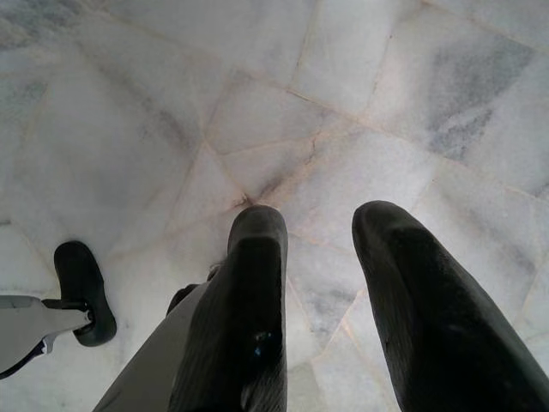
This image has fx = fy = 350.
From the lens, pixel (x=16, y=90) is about 67 centimeters away.
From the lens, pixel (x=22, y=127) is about 67 centimeters away.
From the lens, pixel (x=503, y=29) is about 65 centimeters away.
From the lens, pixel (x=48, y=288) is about 66 centimeters away.
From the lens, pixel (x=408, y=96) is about 65 centimeters away.
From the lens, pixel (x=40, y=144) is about 66 centimeters away.
